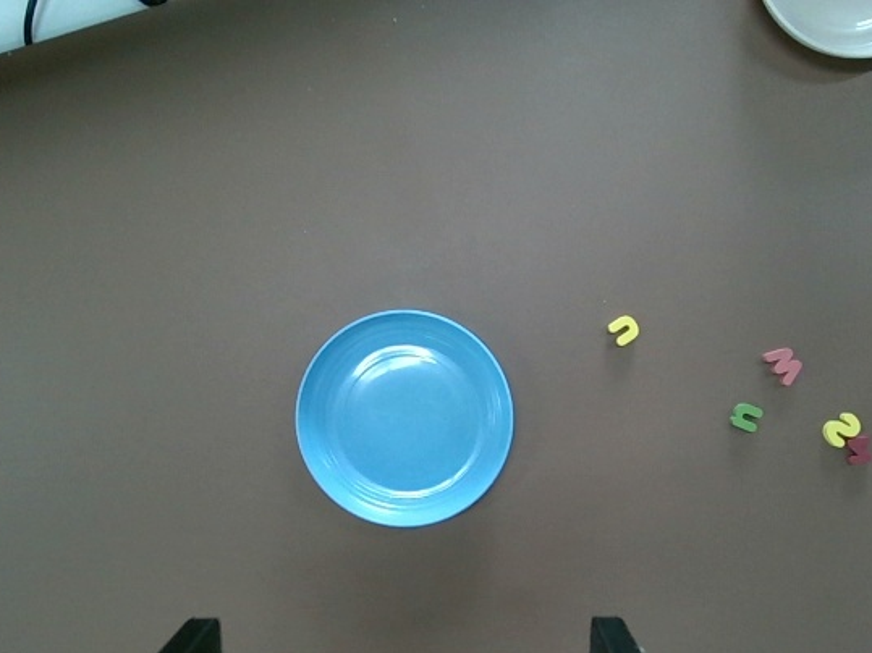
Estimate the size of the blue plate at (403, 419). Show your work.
Real size ~ 19.6 cm
Edges: (296, 418), (512, 418)
Size in the image = 512 - 296 = 216 px
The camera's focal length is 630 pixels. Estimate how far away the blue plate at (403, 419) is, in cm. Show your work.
Distance = focal length * real size / size in the image = 630 * 19.6 / 216 = 57.2 cm
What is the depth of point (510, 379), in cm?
59.0
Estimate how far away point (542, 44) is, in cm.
57.5
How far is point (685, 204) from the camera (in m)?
0.580
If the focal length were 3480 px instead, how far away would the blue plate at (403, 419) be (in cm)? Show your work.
Distance = focal length * real size / size in the image = 3480 * 19.6 / 216 = 315.8 cm
